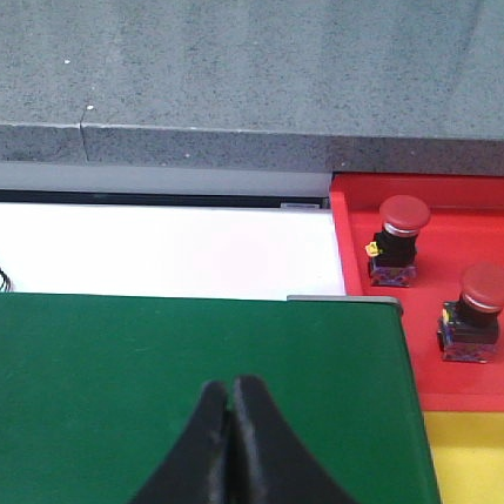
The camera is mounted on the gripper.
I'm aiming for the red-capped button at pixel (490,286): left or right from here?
Right.
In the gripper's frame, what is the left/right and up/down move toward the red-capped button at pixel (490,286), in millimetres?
177 mm right and 79 mm down.
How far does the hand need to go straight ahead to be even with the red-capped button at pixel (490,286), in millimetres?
~263 mm.
